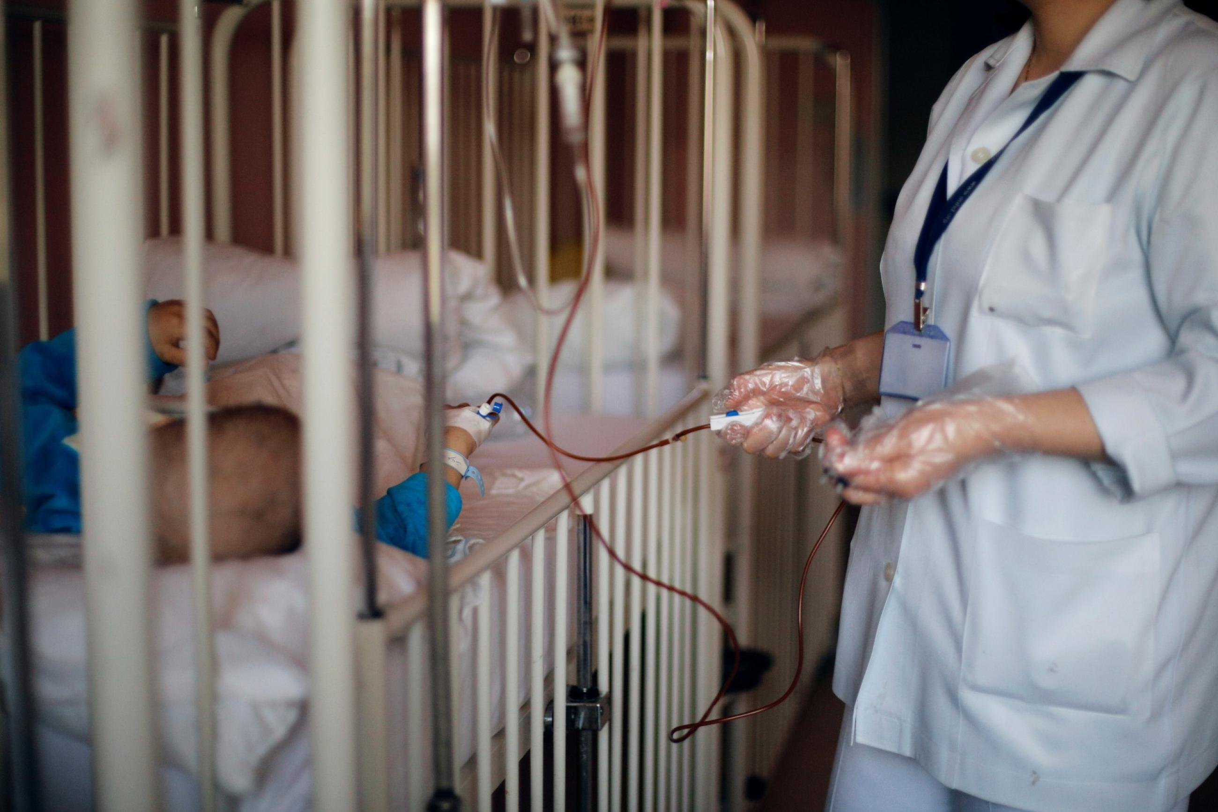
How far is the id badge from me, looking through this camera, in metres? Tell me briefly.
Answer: I'd say 1.67 metres.
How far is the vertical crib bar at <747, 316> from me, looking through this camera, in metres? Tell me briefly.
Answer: I'd say 2.80 metres.
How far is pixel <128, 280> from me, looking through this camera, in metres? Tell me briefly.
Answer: I'd say 1.19 metres.
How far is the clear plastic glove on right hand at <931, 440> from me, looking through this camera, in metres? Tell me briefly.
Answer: I'd say 1.49 metres.
